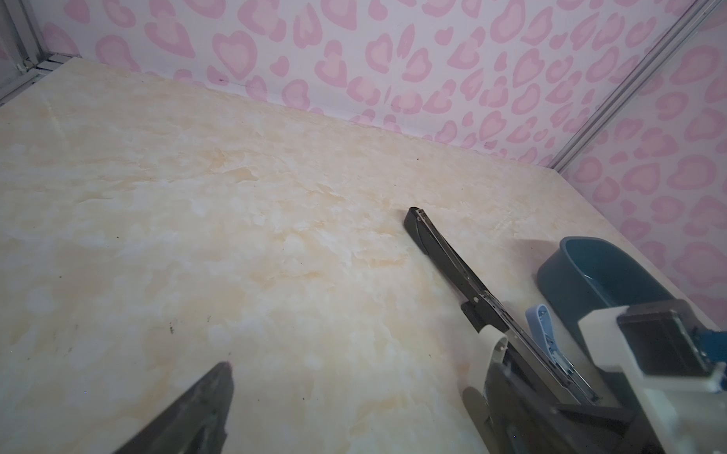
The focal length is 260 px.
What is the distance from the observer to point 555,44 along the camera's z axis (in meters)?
0.587

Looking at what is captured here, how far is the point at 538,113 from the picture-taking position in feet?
2.297

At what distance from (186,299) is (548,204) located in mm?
715

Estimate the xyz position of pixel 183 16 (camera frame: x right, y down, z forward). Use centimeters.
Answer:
(-29.5, -32.3, 42.3)

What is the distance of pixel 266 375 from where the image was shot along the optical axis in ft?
0.690

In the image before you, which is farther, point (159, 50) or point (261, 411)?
point (159, 50)

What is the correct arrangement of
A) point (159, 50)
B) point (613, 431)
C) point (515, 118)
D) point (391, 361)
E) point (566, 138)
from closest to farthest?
1. point (613, 431)
2. point (391, 361)
3. point (159, 50)
4. point (515, 118)
5. point (566, 138)

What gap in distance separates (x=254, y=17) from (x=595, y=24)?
0.697 m

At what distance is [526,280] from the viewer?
40.5 cm

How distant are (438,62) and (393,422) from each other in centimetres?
60.1

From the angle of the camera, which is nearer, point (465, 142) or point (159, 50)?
point (159, 50)

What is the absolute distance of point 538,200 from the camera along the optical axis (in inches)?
24.23

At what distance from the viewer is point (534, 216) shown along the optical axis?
0.558m

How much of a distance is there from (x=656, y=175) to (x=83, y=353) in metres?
1.027

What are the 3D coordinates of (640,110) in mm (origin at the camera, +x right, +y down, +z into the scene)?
(691, -273, 676)

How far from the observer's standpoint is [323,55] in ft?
1.653

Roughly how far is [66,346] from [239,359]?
116 millimetres

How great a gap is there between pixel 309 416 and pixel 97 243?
23.6cm

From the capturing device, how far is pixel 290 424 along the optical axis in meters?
0.195

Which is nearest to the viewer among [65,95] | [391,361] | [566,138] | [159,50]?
[391,361]

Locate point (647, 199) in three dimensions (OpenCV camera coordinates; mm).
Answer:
(686, -61, 655)

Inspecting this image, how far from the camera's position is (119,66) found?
445 mm

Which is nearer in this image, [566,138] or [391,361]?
[391,361]
